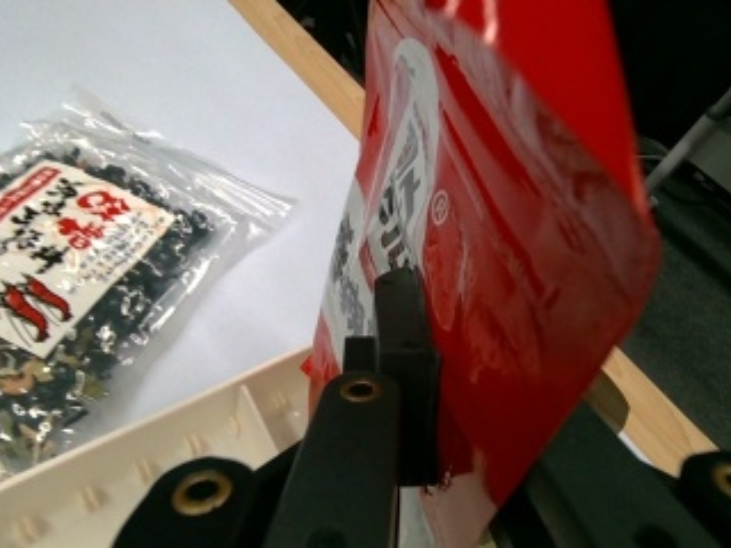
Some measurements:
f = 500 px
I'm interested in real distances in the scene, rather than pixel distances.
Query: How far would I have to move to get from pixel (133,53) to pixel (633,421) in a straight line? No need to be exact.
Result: As the crow flies, pixel (133,53) to pixel (633,421) is 53 centimetres.
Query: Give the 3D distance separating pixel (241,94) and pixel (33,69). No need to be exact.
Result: The Euclidean distance from pixel (241,94) to pixel (33,69) measures 17 centimetres.
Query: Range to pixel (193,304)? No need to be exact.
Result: Along the camera's viewing axis, pixel (193,304) is 32 centimetres out.
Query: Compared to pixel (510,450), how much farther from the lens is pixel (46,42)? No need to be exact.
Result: Behind pixel (510,450), at a greater camera distance, sits pixel (46,42), by 38 centimetres.
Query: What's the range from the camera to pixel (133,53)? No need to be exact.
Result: The distance from the camera to pixel (133,53) is 46 centimetres.
